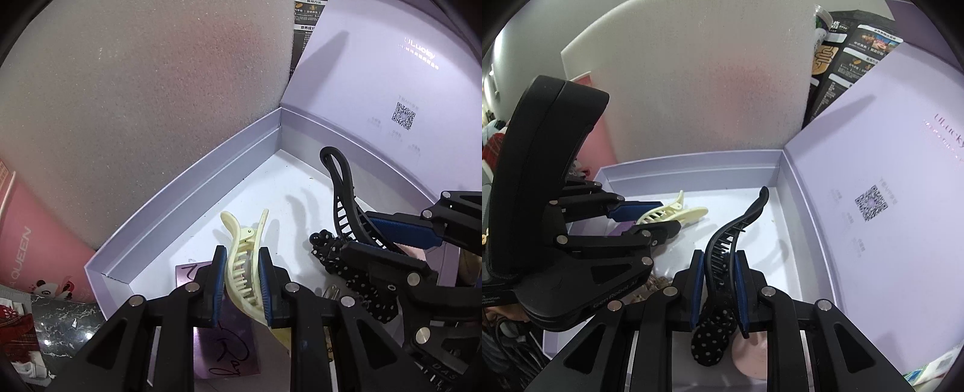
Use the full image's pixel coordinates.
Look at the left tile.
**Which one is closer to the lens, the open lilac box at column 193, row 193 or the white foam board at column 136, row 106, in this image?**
The white foam board

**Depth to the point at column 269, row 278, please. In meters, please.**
Approximately 0.086 meters

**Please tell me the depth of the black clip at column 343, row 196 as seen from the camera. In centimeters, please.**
Approximately 10.0 centimeters

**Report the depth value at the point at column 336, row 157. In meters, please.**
Approximately 0.111 meters

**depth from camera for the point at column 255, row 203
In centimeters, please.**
Approximately 17.0 centimeters

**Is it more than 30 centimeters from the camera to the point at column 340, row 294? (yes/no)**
No

